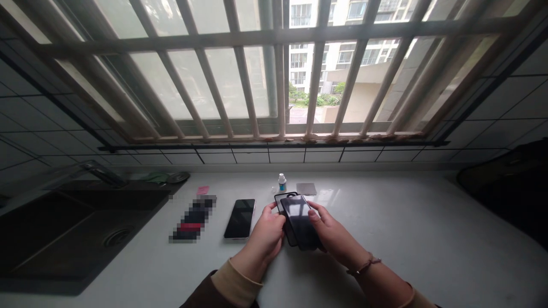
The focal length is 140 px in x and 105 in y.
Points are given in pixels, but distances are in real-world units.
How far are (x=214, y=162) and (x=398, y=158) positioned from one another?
805 millimetres

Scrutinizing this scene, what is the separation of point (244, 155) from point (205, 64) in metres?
0.406

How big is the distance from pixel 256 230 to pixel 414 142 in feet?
2.185

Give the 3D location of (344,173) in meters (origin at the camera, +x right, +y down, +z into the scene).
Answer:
(0.297, 0.114, 0.616)

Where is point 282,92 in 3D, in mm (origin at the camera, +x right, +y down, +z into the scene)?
(14, -255, 419)

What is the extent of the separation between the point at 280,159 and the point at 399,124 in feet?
1.536

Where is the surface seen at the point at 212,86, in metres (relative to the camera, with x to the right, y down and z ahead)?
(-0.195, -0.271, 0.412)

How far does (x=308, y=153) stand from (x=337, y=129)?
0.167 meters

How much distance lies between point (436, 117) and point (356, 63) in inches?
14.43

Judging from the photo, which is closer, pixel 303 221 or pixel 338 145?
pixel 303 221

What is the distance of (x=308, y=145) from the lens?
0.537 metres

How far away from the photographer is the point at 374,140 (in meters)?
0.517

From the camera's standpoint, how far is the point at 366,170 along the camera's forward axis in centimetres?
61.0

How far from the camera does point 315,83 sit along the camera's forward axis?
397 millimetres

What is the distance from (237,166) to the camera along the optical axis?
629 millimetres

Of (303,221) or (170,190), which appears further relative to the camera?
(170,190)

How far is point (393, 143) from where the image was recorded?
1.727 feet

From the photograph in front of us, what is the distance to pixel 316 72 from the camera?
37.9cm

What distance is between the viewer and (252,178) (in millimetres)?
598

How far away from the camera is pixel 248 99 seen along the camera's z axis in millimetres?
432
